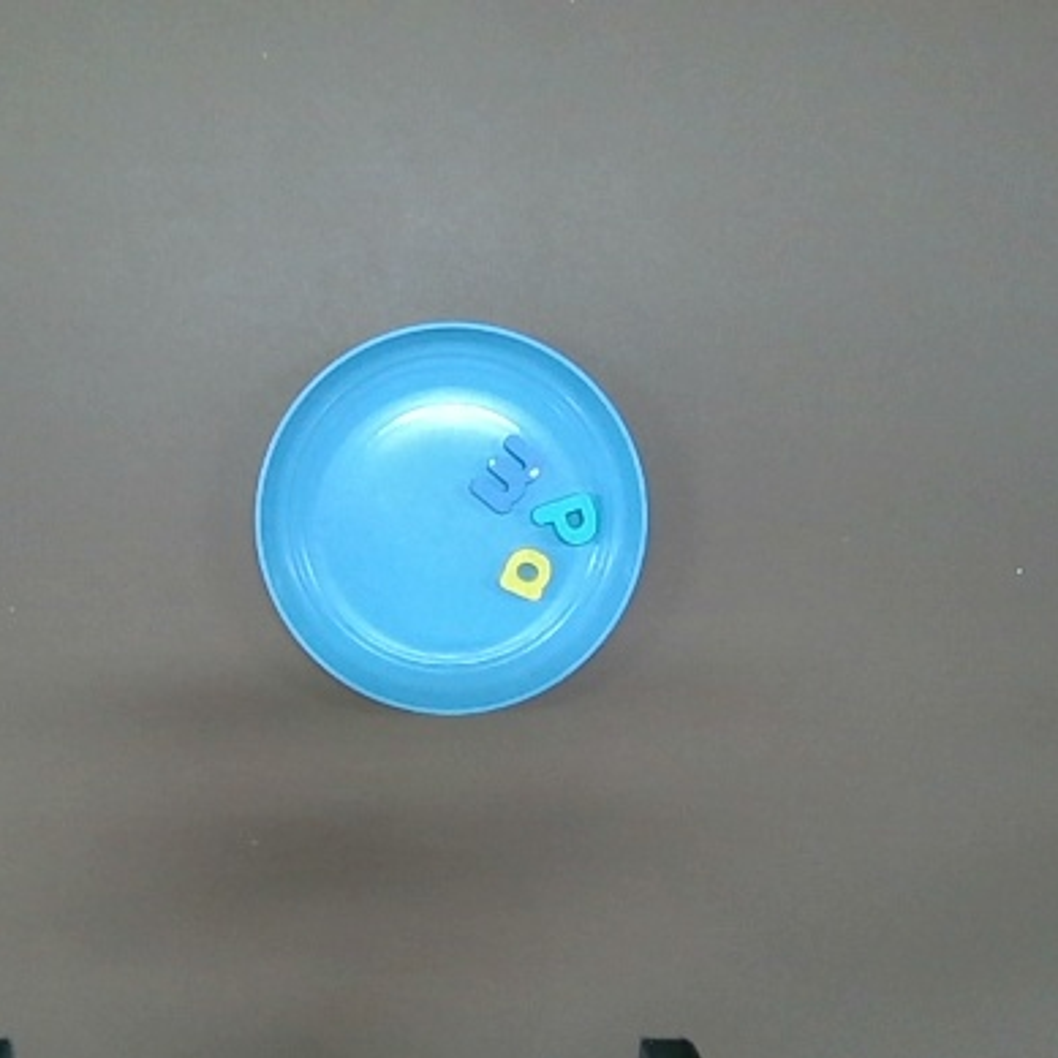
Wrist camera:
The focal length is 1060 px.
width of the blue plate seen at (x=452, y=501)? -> 7.7 inches.
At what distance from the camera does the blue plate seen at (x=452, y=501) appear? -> 21.5 inches.
